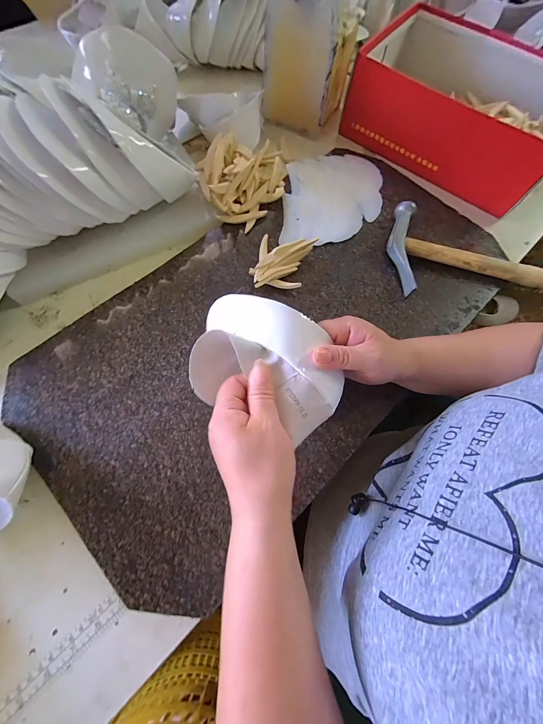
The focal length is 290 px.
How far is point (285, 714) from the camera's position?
0.163 meters

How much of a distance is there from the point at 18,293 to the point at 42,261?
0.162ft

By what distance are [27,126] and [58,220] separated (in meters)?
0.086

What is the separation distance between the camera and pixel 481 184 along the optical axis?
18.28 inches

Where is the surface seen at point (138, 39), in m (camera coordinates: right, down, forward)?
(-0.151, -0.365, 0.336)

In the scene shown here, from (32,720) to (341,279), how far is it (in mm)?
535

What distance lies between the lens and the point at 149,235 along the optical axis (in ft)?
1.348

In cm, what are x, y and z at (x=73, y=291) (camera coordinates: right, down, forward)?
(-26.4, -9.3, 39.0)

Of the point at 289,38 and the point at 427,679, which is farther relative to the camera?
the point at 289,38

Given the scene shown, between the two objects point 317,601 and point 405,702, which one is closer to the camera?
point 405,702

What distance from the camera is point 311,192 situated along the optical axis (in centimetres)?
45.1

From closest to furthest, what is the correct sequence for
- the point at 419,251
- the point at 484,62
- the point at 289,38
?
1. the point at 419,251
2. the point at 289,38
3. the point at 484,62

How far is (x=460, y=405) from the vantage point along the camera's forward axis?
26.4 centimetres

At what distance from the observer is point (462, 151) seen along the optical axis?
1.452ft

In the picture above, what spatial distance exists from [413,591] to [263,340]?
0.198 meters

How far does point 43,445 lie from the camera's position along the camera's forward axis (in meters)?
0.304

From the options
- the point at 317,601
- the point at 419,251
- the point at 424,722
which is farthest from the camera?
the point at 419,251

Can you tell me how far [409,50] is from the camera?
20.97 inches

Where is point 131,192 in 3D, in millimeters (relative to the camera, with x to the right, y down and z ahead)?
(-166, -201, 349)

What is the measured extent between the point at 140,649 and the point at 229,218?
497 millimetres

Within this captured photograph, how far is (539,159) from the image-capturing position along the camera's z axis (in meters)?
0.402

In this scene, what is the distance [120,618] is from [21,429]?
8.49 inches

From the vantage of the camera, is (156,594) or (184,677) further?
(184,677)
